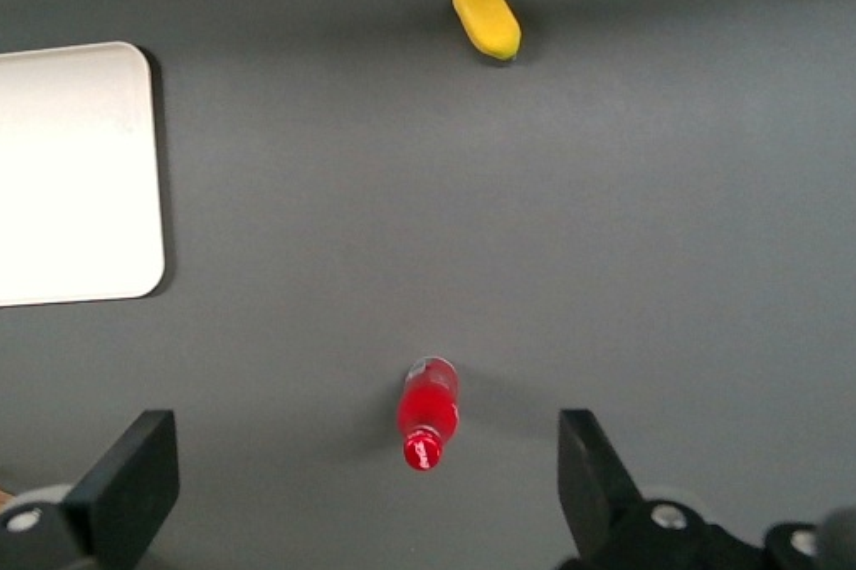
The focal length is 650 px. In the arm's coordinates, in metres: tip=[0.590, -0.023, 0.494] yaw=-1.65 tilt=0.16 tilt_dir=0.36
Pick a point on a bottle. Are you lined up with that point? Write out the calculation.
Bottle: pixel (429, 401)
Where the gripper would land: (430, 261)
Offset right in the image ≈ 0.001 m
Offset up in the image ≈ -0.108 m
Image right, in the arm's axes = (cos(yaw), sin(yaw)) = (cos(-1.65), sin(-1.65)) = (-0.079, -0.997)
Image up, in the arm's axes = (-sin(yaw), cos(yaw)) = (0.997, -0.079)
Move = offset right × image right + offset up × image up = 0.001 × (-0.079, -0.997) + (-0.108) × (0.997, -0.079) = (-0.108, 0.008) m
New position = tip + move = (0.590, -0.023) + (-0.108, 0.008) = (0.482, -0.015) m
Distance to move = √((-0.108)² + 0.008²) = 0.108 m
Lined up (within 0.02 m)? 0.108 ≥ 0.02, so no
